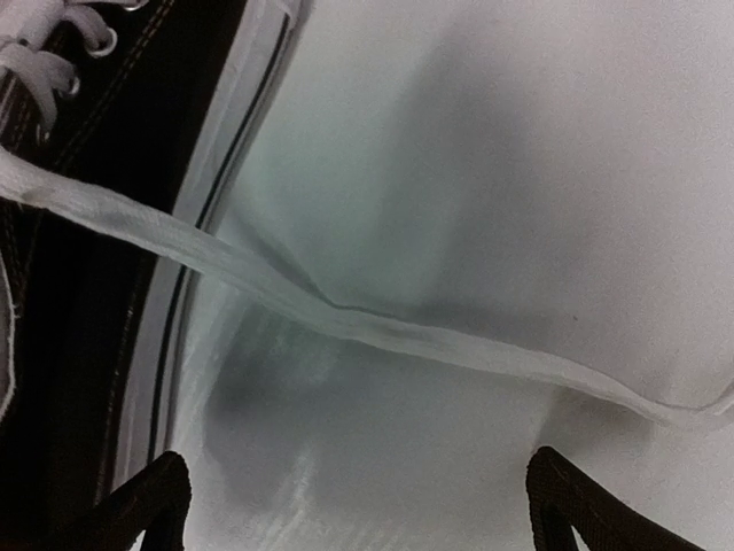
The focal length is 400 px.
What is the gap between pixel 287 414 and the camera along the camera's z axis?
104mm

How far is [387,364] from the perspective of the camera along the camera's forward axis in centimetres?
10.1

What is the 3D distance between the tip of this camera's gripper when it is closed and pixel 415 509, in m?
0.022

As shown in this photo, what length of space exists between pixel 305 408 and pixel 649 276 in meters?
0.105

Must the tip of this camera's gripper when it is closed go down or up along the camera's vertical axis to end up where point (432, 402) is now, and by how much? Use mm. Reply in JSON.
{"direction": "up", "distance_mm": 18}

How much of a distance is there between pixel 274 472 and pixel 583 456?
0.296 ft

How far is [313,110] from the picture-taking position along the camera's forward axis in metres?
0.104

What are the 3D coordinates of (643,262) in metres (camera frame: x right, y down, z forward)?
(0.081, -0.004, 0.092)

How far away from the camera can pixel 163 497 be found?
3.10 inches

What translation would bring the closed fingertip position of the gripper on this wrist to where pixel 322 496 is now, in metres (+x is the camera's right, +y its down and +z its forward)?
(-0.013, 0.013, 0.009)

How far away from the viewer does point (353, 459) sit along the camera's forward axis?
0.334ft

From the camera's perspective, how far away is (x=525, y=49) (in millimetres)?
97

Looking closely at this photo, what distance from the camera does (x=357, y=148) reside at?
0.102 metres

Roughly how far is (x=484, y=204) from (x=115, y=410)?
113 mm

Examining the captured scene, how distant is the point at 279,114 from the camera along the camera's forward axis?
105 mm

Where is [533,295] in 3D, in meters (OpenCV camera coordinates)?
(0.046, 0.005, 0.097)

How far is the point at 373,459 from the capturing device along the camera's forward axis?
0.101 m

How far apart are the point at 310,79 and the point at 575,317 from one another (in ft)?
0.326

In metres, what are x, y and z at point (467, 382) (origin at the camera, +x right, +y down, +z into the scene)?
(0.028, 0.028, 0.098)

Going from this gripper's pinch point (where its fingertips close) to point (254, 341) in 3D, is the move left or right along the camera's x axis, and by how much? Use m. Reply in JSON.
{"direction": "left", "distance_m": 0.031}

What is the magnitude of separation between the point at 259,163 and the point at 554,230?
0.271ft

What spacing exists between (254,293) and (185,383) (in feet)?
0.118
